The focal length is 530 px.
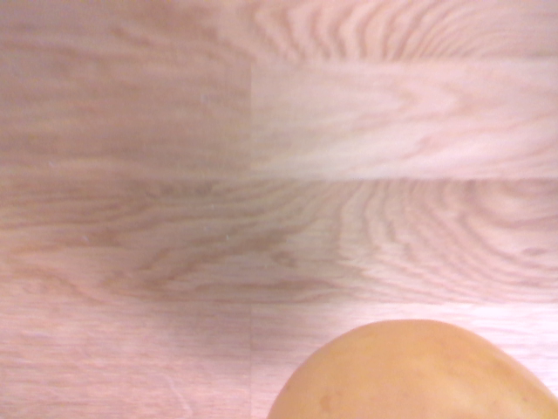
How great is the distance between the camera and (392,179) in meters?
0.21

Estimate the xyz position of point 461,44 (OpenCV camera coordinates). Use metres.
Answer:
(0.070, -0.062, 0.207)

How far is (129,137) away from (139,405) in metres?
0.10

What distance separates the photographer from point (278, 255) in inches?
8.11

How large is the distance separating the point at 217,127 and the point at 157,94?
27 millimetres

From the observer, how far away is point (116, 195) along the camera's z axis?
20.8 centimetres

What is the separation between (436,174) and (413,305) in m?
0.05

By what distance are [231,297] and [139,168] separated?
62mm

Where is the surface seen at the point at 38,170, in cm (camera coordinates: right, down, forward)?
(-9.4, -1.3, 20.8)

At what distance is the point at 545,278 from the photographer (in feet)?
0.67

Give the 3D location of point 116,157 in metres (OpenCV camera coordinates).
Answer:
(-0.064, -0.018, 0.209)

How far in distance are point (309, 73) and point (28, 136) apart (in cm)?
11.3

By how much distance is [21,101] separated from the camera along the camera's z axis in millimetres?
209

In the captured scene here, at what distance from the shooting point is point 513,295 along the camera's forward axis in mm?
204

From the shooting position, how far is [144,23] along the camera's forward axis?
8.22 inches

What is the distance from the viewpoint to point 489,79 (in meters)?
0.21

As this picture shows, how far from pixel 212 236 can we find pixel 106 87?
2.84 inches

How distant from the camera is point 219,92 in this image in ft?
0.69
